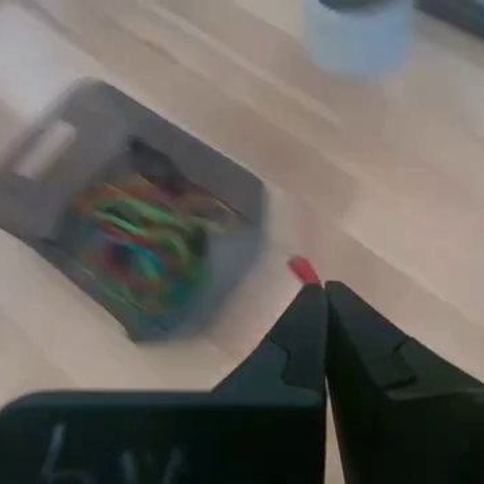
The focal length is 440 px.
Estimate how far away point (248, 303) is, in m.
0.361
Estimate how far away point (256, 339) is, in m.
0.350
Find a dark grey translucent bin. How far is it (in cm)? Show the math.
Pixel: (65, 156)
Edges: (26, 133), (233, 287)
Span in pixels = sqrt((233 - 26)^2 + (287 - 133)^2) = 258 px
Actual span ≈ 20.3 cm
Distance = focal length * actual span / span in pixels = 440 * 20.3 / 258 = 34.6 cm
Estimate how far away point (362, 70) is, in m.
0.416
